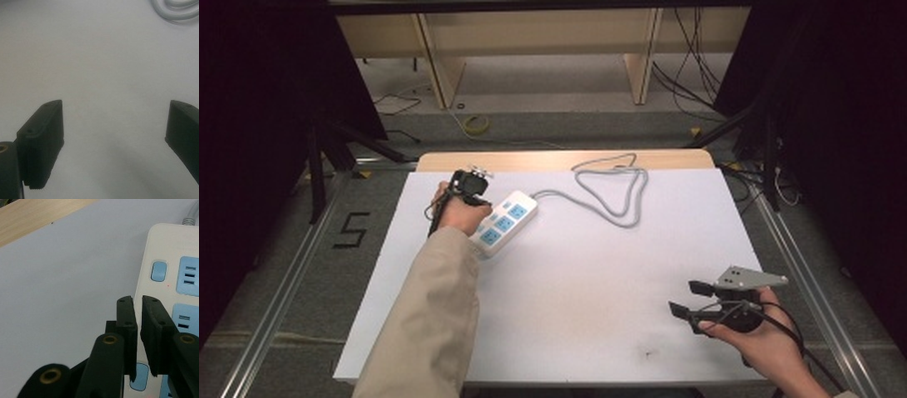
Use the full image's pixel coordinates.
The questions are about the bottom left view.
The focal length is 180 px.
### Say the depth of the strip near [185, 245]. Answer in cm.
The camera is 15.5 cm from the strip near [185, 245].

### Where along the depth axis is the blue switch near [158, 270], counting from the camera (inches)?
Roughly 5.9 in.

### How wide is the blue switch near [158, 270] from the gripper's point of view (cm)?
Looks like 1.1 cm.

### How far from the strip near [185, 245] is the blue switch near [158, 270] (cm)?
3.3 cm or so.

